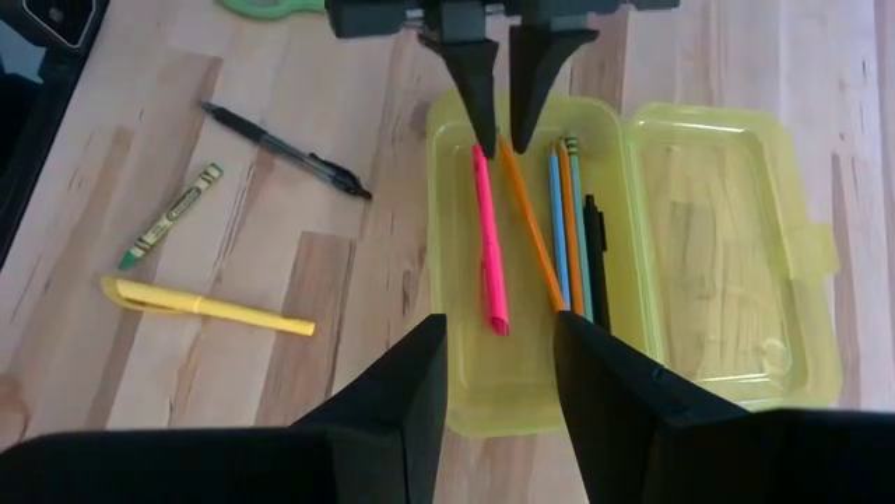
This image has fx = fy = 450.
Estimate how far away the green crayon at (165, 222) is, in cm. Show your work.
Physical span ≈ 9.3 cm
Edges: (120, 270), (218, 167)
Apparent span = √((218 − 120)² + (270 − 167)²) = 142 px
Distance from the camera = focal length × physical span / apparent span = 450 × 9.3 / 142 = 29.5 cm
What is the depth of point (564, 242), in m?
0.32
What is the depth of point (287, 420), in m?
0.29
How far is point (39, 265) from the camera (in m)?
0.29
